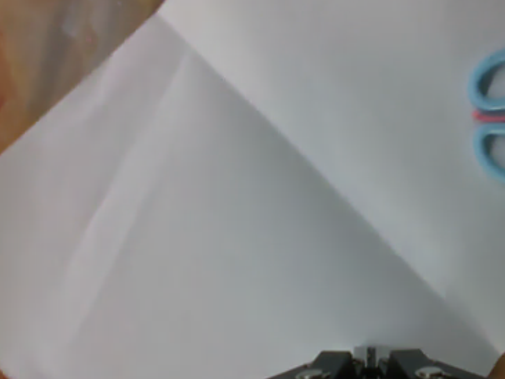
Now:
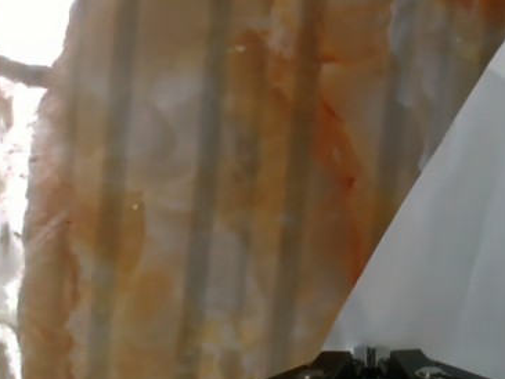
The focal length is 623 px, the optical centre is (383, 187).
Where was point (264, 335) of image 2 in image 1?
out of view
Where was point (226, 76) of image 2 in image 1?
out of view
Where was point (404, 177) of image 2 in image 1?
[56, 106]
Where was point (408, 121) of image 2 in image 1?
[70, 50]
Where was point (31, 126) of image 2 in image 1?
out of view
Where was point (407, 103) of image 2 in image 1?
[72, 32]
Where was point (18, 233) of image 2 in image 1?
out of view
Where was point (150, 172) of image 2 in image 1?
out of view
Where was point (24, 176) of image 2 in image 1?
out of view
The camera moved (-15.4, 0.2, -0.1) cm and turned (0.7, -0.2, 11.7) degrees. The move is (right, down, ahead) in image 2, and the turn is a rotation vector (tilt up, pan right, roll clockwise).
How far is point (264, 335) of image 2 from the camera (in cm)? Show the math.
Match in image 1: out of view, so can't triangulate
Depth by eye: about 27.6 cm
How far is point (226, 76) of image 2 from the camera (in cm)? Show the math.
Match in image 1: out of view, so can't triangulate
Depth by eye: about 27.1 cm
